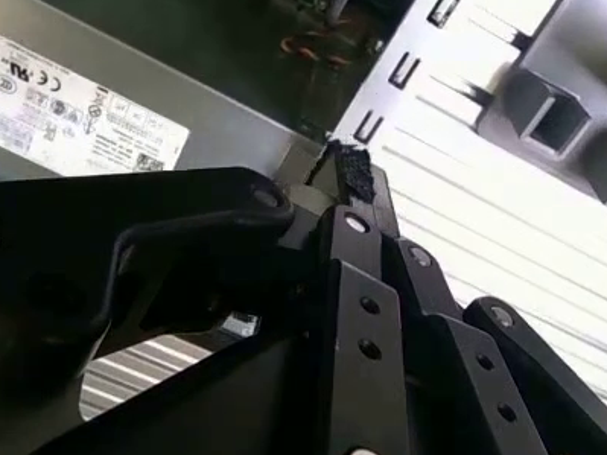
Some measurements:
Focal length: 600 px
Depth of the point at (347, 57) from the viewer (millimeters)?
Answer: 283
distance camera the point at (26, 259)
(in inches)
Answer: 2.9
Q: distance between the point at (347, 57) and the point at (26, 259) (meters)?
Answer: 0.233
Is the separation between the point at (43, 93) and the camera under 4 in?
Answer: No.
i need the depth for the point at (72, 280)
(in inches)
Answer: 2.9
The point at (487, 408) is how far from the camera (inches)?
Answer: 3.1
